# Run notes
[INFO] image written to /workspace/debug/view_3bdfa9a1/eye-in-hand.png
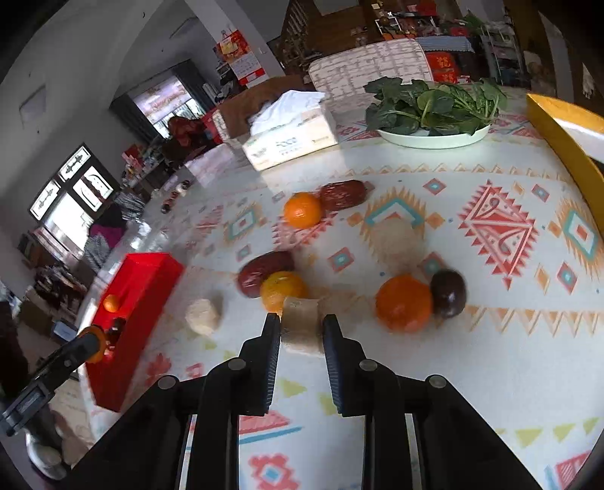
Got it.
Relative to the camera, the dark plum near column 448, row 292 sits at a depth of 10 cm.
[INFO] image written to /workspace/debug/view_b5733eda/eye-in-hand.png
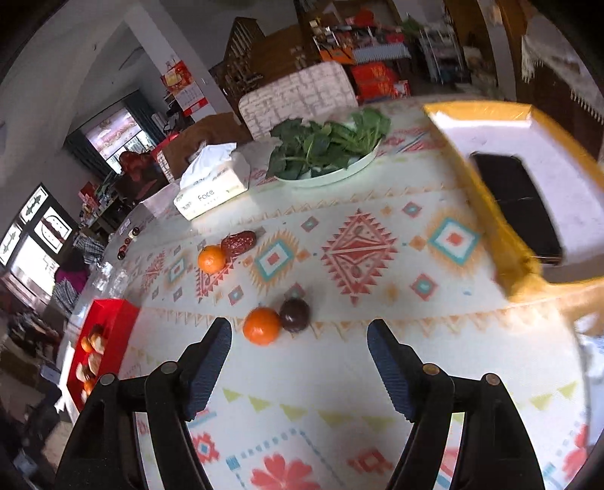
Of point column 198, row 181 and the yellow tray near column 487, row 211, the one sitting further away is point column 198, row 181.
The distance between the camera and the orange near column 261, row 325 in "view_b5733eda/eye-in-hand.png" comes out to 17 cm.
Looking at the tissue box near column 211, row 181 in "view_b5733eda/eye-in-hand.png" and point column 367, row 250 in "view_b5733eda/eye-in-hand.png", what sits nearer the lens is point column 367, row 250 in "view_b5733eda/eye-in-hand.png".
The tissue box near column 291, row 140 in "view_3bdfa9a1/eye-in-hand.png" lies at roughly 31 cm from the camera.
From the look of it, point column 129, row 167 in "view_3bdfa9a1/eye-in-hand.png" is 346 cm from the camera.
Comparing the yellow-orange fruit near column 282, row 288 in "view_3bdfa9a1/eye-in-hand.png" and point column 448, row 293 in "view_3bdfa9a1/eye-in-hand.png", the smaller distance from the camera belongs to point column 448, row 293 in "view_3bdfa9a1/eye-in-hand.png".
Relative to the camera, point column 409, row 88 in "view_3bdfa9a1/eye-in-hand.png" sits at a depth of 20 cm.
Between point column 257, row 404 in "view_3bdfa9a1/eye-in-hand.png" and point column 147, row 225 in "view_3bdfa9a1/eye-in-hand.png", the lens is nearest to point column 257, row 404 in "view_3bdfa9a1/eye-in-hand.png".
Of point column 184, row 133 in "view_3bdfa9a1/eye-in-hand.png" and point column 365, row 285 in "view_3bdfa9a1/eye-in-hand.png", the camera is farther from point column 184, row 133 in "view_3bdfa9a1/eye-in-hand.png".
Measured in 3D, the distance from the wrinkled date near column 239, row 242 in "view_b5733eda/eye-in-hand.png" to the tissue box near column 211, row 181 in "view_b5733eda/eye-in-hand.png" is 17 cm.
